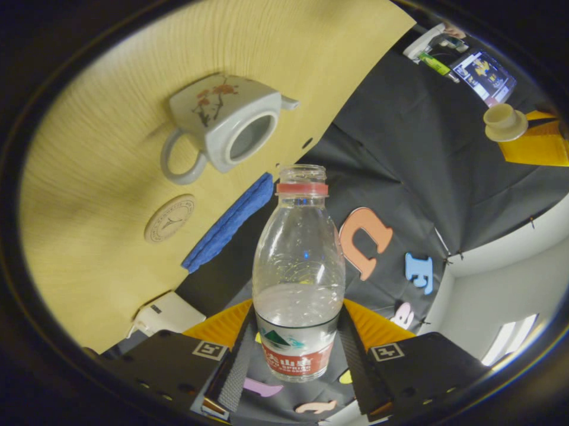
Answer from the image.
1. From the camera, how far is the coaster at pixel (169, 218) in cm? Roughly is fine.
Approx. 27 centimetres
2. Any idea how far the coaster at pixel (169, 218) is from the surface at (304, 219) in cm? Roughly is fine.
Approx. 26 centimetres
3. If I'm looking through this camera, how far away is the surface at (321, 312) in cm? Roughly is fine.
Approx. 9 centimetres
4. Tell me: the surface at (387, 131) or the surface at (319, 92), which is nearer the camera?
The surface at (319, 92)
